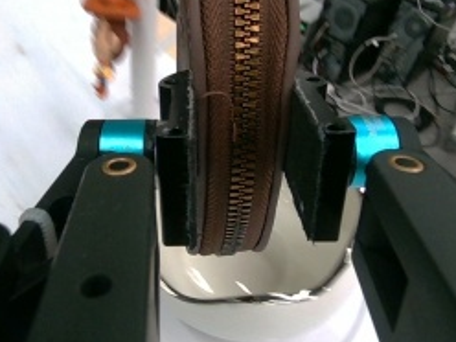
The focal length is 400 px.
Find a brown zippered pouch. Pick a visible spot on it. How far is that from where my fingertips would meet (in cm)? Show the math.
Where the fingertips would meet: pixel (238, 149), depth ≈ 11.2 cm
Brown zippered pouch: pixel (238, 15), depth ≈ 9.5 cm
Forward = object depth - fingertip depth = 9.5 - 11.2 = -1.7 cm
Right of the fingertips ≈ -0.2 cm
Down from the fingertips ≈ -3.3 cm
Straight-line distance = sqrt(forward^2 + right^2 + down^2) = sqrt((-1.7)^2 + (-0.2)^2 + (-3.3)^2) = 3.7 cm
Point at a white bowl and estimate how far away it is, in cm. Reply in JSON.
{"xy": [252, 296], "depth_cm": 16.3}
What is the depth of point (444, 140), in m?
1.402
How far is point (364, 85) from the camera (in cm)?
158.5
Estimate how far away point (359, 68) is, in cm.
158.6
